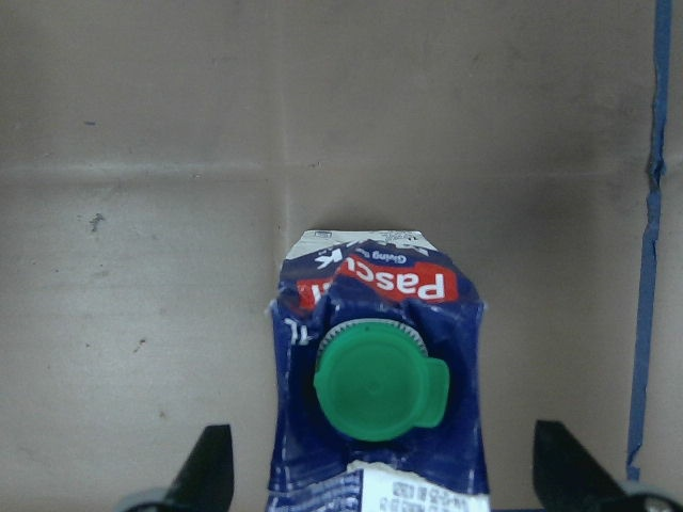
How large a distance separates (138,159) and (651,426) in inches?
15.16

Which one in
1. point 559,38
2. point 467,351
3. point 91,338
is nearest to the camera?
point 467,351

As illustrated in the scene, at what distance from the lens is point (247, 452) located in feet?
1.110

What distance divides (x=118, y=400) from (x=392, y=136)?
25.3 centimetres

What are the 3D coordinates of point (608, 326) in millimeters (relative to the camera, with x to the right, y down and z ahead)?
(173, 49, 327)

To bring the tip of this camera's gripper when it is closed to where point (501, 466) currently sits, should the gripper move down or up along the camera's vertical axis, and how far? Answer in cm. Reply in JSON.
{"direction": "down", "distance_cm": 8.8}

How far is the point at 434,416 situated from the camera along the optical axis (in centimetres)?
13.2

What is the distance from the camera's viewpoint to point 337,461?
14.0cm

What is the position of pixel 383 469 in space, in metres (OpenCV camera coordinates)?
(0.010, 0.062, 0.140)

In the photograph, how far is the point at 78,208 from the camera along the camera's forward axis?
315mm

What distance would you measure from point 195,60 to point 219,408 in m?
0.226

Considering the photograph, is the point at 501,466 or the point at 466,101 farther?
the point at 501,466

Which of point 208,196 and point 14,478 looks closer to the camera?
point 208,196

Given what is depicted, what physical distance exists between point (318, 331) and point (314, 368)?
0.036 ft

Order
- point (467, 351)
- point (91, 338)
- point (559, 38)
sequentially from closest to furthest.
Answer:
point (467, 351), point (559, 38), point (91, 338)

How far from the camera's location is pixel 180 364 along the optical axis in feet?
1.082

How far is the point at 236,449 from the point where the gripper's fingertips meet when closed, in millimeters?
212

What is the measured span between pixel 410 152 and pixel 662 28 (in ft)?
0.562

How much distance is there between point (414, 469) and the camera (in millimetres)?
138

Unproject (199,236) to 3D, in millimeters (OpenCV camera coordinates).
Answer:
(-96, -11, 318)

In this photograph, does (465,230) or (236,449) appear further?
(236,449)

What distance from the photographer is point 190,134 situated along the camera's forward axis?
0.309m

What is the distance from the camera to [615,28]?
0.986 feet

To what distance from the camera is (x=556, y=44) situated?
0.302 m

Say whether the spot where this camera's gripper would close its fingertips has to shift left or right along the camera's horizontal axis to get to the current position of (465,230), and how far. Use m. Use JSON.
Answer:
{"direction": "right", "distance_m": 0.065}

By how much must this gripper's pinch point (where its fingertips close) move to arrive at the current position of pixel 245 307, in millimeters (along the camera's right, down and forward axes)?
(-78, -24, 165)

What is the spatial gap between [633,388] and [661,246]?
0.097 meters
